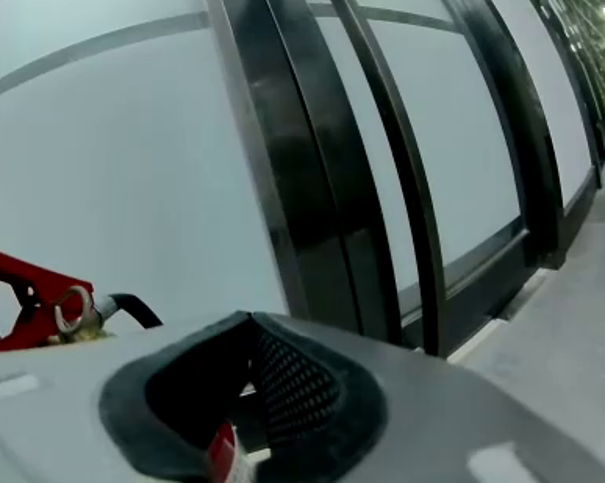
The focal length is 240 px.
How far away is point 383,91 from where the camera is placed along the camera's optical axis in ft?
1.101

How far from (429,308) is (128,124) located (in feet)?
2.001

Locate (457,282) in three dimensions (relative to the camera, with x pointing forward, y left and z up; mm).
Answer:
(547, -374, -107)

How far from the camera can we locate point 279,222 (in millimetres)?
298

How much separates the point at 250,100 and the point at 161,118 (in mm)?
165

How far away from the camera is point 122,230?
301 millimetres

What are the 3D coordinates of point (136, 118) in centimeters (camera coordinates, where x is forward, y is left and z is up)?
(28.6, 26.6, 19.5)

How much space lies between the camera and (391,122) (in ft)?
1.148

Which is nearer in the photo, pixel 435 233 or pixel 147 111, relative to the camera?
pixel 147 111

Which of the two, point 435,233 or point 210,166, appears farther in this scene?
point 435,233

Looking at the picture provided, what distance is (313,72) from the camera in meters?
0.377

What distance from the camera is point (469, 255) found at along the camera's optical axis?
564mm

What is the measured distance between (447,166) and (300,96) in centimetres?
38.6

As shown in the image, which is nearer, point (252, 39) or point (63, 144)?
point (63, 144)

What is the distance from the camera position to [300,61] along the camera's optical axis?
366mm

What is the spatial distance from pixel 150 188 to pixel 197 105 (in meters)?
0.160

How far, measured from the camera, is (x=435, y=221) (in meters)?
0.379

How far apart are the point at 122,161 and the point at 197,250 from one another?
19.1 cm

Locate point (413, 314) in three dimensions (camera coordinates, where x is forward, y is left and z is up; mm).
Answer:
(497, -236, -159)

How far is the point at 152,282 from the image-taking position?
32.6 centimetres

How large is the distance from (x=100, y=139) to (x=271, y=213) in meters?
0.309
